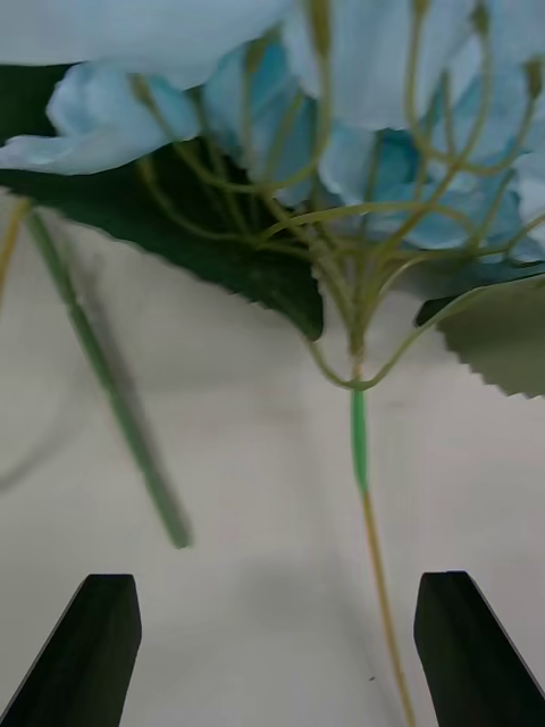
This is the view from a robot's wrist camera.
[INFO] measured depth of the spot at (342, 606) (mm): 166
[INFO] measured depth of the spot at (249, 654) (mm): 171
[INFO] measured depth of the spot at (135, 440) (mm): 162
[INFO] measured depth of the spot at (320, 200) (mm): 116
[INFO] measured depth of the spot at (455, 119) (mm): 94
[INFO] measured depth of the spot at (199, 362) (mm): 160
